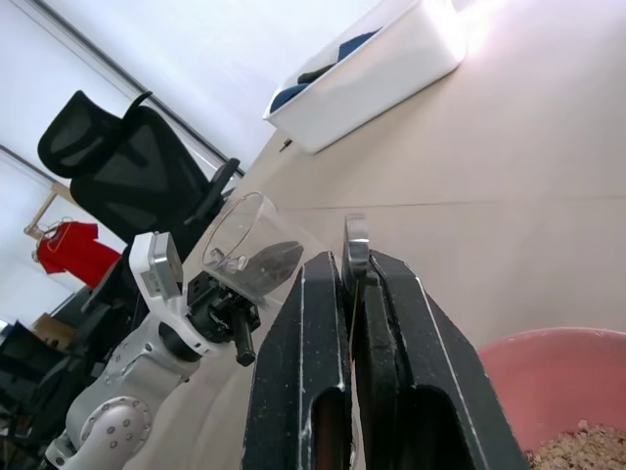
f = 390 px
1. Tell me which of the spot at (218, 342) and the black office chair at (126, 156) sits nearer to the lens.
The spot at (218, 342)
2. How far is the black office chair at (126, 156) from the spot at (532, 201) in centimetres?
Approximately 105.1cm
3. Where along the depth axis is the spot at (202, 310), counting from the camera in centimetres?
Approximately 30.4cm
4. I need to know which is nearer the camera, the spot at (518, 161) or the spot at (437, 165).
The spot at (518, 161)
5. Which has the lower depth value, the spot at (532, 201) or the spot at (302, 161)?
The spot at (532, 201)
